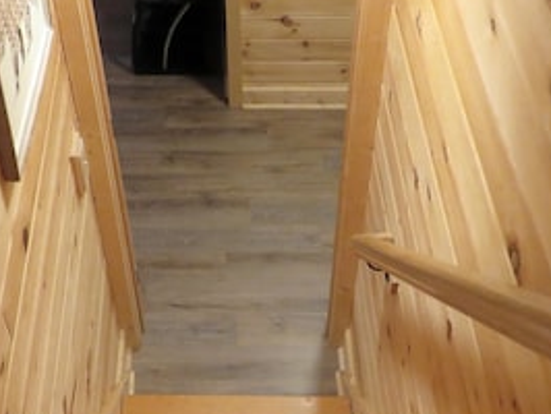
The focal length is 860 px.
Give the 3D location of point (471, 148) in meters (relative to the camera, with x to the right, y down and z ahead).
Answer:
(0.38, -0.11, 1.66)

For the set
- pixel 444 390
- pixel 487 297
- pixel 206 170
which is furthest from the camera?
pixel 206 170

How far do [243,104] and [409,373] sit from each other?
3105 millimetres

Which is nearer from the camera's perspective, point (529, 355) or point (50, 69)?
point (529, 355)

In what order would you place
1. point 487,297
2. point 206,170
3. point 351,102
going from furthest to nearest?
point 206,170
point 351,102
point 487,297

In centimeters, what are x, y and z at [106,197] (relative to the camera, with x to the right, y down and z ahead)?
(-59, -3, 309)

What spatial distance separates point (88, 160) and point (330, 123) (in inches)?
100

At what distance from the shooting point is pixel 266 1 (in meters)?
4.79

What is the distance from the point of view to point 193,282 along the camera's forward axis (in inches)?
169

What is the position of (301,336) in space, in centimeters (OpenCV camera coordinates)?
(12, 62, 408)

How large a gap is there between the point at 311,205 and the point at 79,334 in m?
2.19

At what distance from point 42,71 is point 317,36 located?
3.08 m

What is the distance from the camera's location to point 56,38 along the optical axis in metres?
2.42

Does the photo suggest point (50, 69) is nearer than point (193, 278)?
Yes

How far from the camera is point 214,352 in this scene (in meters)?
4.02

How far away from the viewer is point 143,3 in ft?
17.7

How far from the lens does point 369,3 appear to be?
2590 mm

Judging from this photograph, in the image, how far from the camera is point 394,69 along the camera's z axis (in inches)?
102

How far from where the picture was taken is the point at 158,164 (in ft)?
16.1

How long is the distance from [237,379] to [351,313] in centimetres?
61

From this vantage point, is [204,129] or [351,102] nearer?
[351,102]

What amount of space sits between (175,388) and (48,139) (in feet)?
6.26

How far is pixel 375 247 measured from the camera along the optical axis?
7.28 feet
